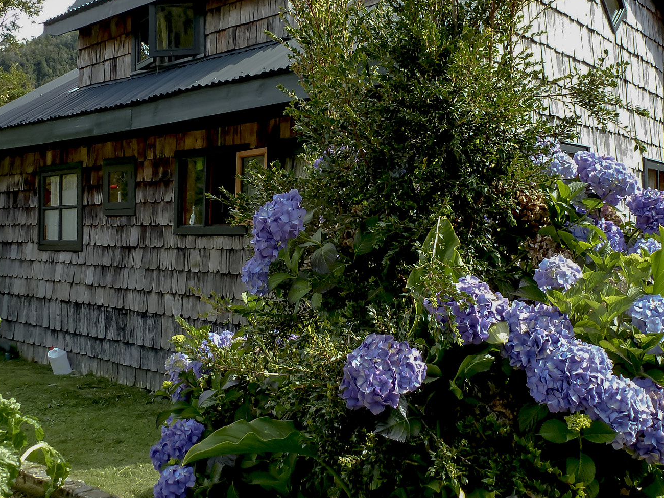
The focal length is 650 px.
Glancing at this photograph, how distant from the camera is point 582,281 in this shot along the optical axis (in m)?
2.41

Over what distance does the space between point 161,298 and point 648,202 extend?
576 centimetres

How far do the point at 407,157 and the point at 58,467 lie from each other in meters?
2.34

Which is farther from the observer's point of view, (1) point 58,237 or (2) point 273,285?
(1) point 58,237

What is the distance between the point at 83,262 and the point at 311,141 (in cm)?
650

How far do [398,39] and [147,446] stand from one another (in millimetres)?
4002

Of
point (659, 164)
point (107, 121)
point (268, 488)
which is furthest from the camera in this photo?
point (659, 164)

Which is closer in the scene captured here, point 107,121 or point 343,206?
point 343,206

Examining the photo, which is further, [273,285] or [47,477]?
[47,477]

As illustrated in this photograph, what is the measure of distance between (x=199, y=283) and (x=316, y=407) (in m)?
5.08

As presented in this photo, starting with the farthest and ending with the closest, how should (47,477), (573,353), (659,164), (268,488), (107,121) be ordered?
(659,164) > (107,121) > (47,477) > (268,488) > (573,353)

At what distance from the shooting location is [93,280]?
8.48 meters

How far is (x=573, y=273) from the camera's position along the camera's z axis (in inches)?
93.7

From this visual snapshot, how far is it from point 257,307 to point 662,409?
163cm

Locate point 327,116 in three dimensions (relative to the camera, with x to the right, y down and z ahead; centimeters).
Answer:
(-2, -58, 283)

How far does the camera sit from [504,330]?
7.27ft

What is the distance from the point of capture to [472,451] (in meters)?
2.17

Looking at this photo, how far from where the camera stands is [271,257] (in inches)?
107

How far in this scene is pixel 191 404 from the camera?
288 cm

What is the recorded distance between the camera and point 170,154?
7426mm

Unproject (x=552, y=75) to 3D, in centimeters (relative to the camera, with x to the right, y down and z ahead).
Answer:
(217, -171, 635)

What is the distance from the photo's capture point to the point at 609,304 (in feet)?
7.53

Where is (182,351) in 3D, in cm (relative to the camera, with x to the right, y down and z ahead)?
(-64, 43, 282)
